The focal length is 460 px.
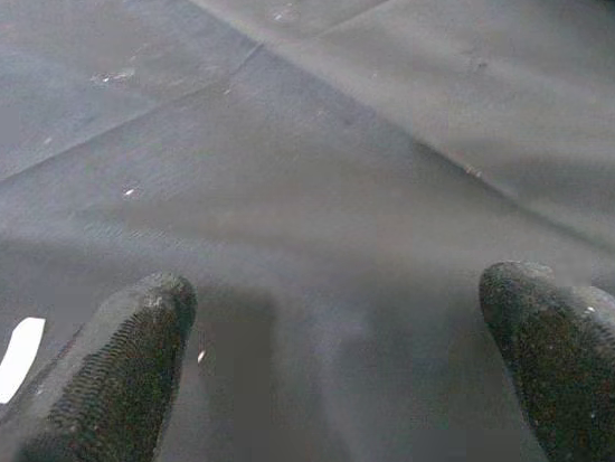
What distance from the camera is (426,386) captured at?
0.336 feet

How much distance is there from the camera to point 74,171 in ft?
0.483

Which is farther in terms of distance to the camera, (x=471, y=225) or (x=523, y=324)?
(x=471, y=225)

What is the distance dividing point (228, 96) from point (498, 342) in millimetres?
122

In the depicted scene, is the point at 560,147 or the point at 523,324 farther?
the point at 560,147

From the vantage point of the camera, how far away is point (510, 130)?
139 millimetres

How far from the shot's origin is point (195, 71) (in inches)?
6.81

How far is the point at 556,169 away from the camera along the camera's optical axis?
13.0 centimetres

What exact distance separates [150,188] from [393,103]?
83 mm

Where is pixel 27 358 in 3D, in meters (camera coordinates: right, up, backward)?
(-0.070, -0.032, -0.113)

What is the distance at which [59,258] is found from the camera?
5.04 inches

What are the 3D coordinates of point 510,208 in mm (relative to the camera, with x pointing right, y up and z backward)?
(58, 6, -129)

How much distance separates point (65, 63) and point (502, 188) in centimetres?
16.9

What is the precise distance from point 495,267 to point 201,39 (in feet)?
0.477

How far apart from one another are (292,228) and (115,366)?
6.9 cm

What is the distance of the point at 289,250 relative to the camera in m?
0.126

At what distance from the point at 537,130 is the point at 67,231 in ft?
0.472

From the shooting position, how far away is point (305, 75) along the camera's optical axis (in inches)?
6.38

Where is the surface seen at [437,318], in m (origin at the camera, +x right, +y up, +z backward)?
(0.032, -0.021, -0.110)

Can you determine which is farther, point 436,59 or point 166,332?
point 436,59

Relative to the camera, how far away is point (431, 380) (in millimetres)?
103
